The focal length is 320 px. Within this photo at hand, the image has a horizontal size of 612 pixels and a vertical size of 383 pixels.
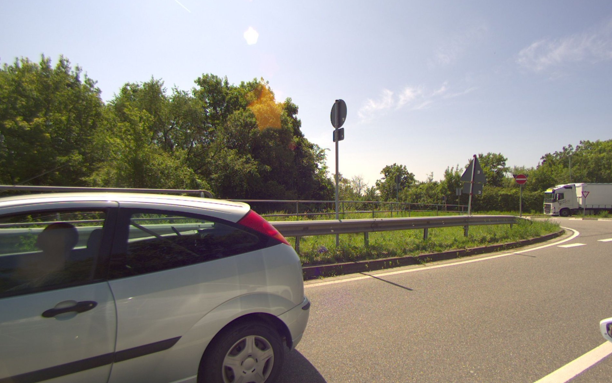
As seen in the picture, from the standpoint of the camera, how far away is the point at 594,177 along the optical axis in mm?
45454

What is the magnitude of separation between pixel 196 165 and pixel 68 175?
680cm

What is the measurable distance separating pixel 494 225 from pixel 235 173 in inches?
622

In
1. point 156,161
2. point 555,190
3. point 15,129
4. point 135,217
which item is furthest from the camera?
point 555,190

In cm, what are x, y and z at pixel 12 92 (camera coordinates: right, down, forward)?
(-1609, -523, 1758)

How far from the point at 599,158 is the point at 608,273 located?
181ft

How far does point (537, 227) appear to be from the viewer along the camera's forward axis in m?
12.5

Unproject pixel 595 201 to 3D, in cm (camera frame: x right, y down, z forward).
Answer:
(3470, 118, 3814)

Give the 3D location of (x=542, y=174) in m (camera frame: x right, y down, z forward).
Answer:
(35.22, -2.46, 47.54)

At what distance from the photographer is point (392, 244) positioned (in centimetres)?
784

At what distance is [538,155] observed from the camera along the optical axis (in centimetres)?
5410

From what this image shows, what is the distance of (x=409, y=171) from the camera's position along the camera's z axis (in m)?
65.8

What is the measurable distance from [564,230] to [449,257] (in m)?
10.0

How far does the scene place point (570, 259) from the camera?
294 inches

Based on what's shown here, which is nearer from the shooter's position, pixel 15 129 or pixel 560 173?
pixel 15 129

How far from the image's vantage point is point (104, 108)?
75.3 feet

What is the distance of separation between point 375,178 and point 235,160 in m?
51.9

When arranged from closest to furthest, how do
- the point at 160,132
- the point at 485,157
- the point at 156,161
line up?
1. the point at 156,161
2. the point at 160,132
3. the point at 485,157

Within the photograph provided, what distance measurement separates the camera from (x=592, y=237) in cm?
1153

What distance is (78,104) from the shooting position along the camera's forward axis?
65.7ft

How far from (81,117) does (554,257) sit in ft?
81.6

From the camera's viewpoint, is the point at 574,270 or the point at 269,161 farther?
the point at 269,161

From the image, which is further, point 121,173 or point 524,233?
point 121,173
